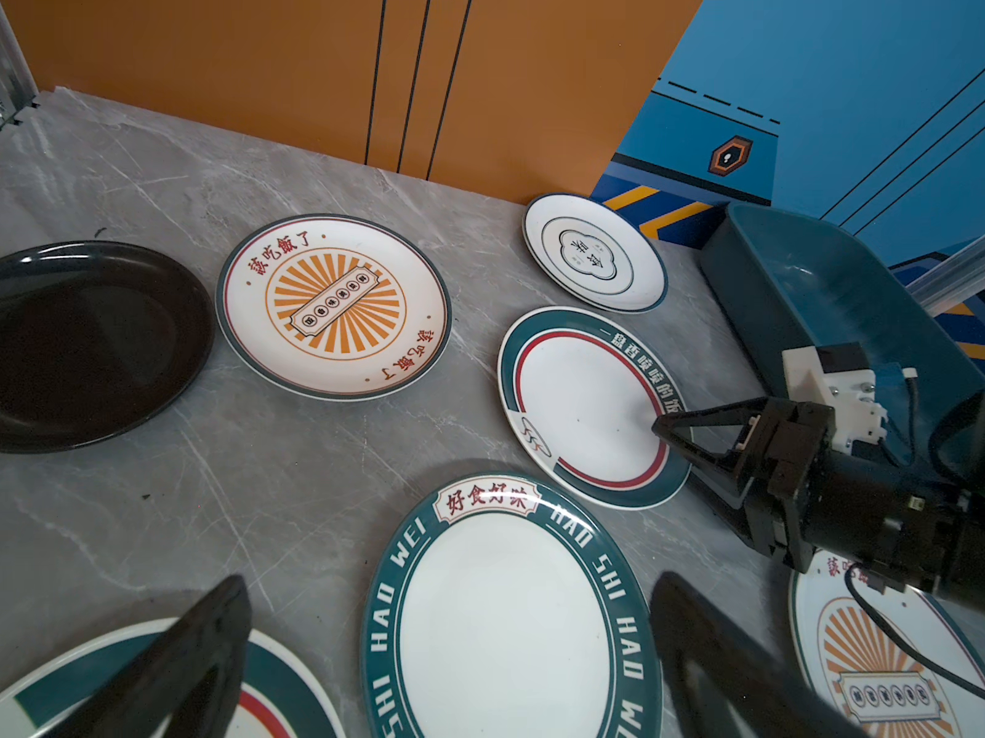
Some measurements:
approach-axis distance from the gripper tips to the cream plate at (334, 305) = 0.259 m
tool tip to the green-rimmed plate at (506, 636) = 0.186 m
required lateral move for the cream plate at (334, 305) = Left
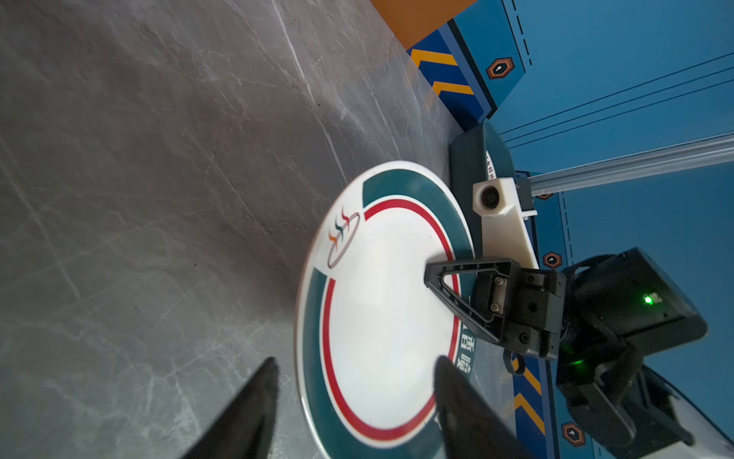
approach-axis distance from the gripper tips to the white plate at (375, 329) = 0.056 m
required lateral move for the white plate at (375, 329) = Right
